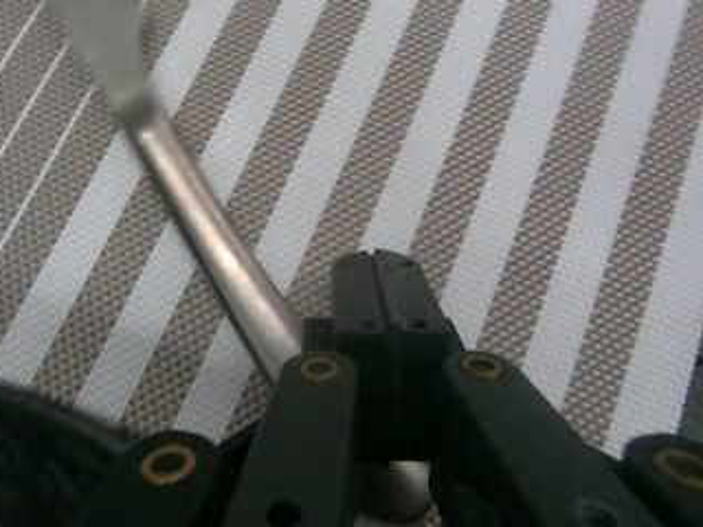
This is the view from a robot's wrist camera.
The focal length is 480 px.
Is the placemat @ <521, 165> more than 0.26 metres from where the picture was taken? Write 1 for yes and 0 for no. 0
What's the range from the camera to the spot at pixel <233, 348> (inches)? 4.3 inches
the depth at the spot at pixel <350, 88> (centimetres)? 12.3 centimetres
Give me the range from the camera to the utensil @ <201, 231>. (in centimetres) 11.2 centimetres
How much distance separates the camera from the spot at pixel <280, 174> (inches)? 4.6 inches
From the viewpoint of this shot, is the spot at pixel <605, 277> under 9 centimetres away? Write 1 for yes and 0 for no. 0
